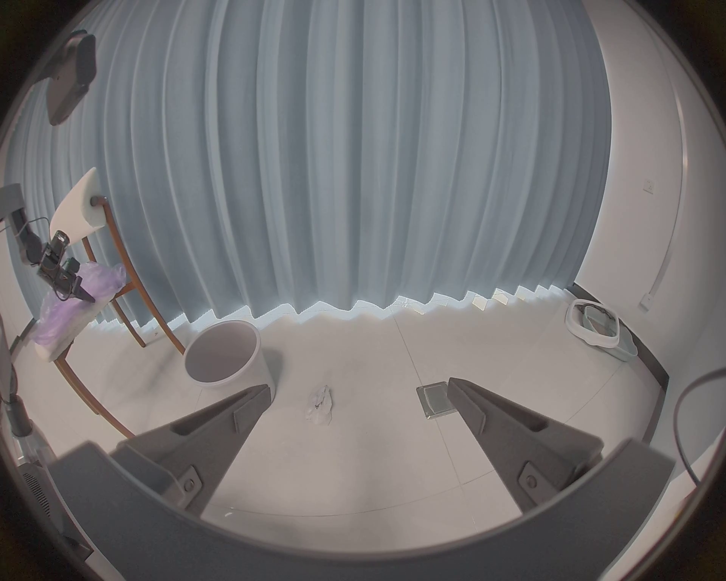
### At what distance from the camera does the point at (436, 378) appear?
~63.8 centimeters.

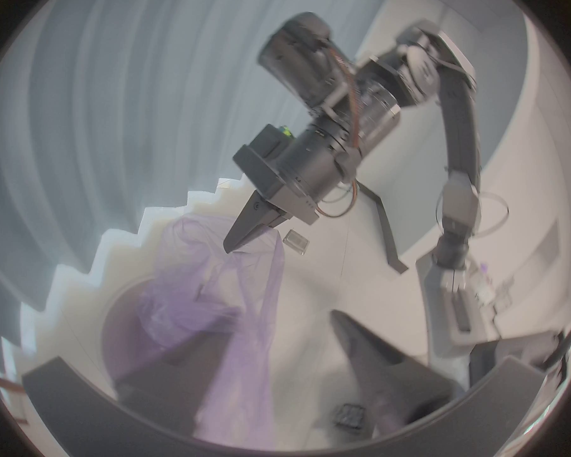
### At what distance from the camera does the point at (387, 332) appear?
~62.7 centimeters.

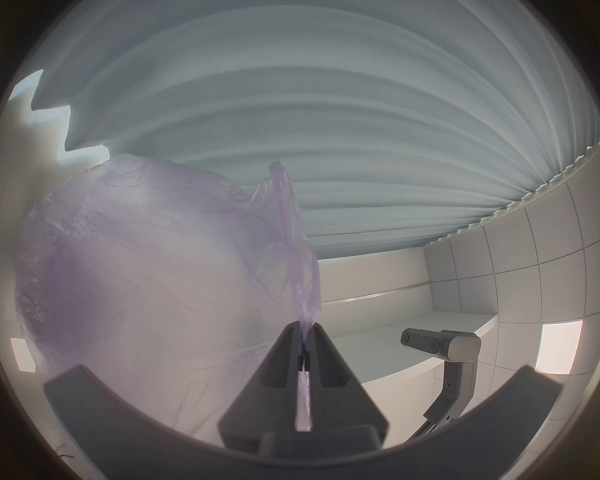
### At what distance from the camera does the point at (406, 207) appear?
~81.4 centimeters.

